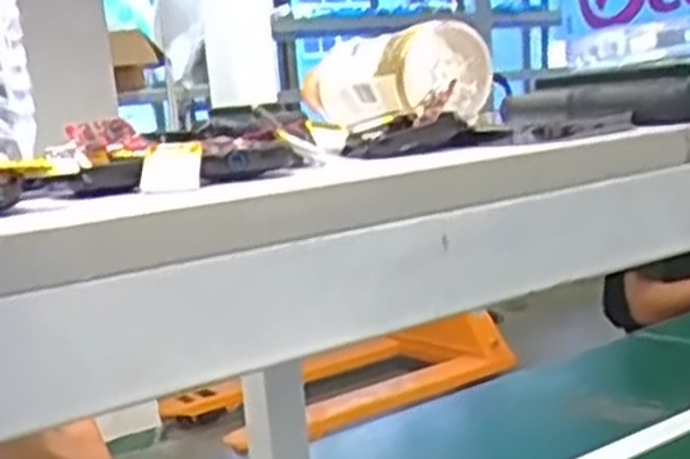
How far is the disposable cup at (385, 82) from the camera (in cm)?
67.2
